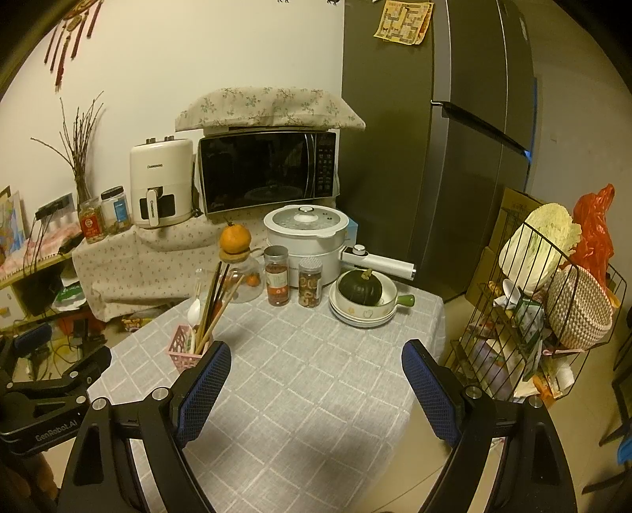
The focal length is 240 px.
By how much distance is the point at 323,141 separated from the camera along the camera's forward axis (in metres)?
0.720

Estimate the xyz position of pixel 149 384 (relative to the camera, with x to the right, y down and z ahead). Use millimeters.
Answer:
(-351, 224, 383)

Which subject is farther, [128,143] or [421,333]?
[128,143]

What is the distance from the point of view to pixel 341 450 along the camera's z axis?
1.062 ft

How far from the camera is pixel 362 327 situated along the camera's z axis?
1.867 ft

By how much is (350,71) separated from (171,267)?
1110mm

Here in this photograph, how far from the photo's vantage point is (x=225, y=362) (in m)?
0.103

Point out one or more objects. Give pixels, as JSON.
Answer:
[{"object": "wire rack", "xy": [545, 308]}]

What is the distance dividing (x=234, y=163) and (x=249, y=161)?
0.046 m

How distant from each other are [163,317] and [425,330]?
26.89 inches

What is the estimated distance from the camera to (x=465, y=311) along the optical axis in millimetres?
1003

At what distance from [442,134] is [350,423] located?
2.465ft

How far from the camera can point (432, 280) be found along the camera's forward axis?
856mm

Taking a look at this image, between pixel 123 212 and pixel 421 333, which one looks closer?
pixel 421 333

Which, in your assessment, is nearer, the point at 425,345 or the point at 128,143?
the point at 425,345

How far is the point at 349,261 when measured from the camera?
0.655m

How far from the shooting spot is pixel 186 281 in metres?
0.779

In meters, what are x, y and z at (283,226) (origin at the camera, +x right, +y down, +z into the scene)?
(-0.087, -0.132, 0.617)
